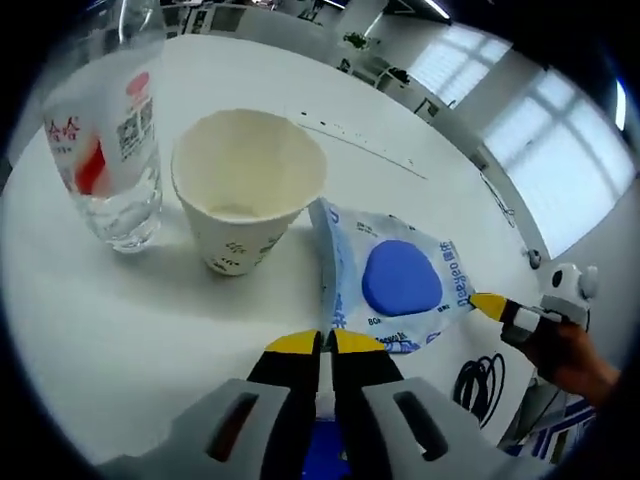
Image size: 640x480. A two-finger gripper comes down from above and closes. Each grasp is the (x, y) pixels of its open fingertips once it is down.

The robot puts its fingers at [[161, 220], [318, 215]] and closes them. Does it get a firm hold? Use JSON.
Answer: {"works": true}

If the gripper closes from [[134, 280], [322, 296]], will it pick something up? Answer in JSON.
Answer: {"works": false, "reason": "slips"}

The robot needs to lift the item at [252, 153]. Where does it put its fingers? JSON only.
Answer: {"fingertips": [[164, 176], [321, 211]]}

